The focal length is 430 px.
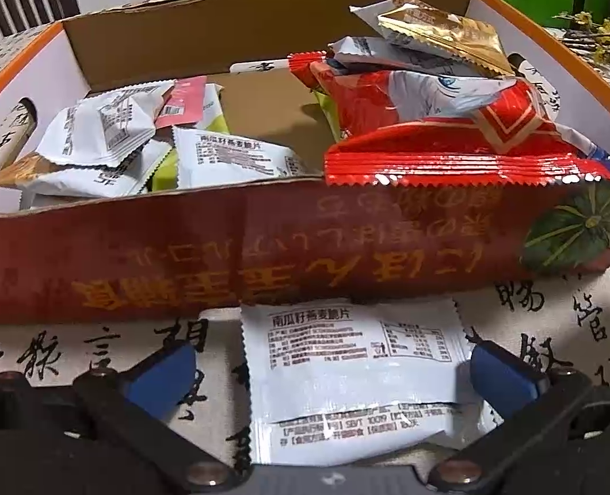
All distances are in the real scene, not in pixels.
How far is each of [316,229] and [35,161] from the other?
141 millimetres

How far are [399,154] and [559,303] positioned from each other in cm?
11.2

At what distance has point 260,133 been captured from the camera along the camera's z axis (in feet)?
0.84

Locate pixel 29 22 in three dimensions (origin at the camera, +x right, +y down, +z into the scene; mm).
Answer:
(-648, -512, 740)

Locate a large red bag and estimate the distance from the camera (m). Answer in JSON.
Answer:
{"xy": [454, 135], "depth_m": 0.114}

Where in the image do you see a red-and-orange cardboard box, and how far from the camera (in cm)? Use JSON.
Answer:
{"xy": [281, 256], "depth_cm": 14.0}

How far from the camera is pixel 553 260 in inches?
6.29

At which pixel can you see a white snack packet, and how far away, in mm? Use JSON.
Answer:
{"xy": [356, 365], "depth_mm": 140}

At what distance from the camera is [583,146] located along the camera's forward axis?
0.12 meters

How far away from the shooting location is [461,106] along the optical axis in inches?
4.52

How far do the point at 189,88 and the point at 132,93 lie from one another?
0.06 m

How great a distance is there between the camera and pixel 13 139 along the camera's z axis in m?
0.28

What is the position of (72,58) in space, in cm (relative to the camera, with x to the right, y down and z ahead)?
(-18.6, -14.8, 28.1)

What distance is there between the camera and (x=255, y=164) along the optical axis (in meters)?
0.17

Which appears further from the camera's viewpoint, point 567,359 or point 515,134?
point 567,359

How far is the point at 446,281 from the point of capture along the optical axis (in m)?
0.16

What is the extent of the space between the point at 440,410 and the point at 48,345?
16.2 cm

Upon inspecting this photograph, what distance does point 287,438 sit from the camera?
4.97 inches

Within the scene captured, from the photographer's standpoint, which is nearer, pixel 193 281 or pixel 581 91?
pixel 193 281

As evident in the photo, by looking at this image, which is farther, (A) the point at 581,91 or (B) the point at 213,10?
(B) the point at 213,10
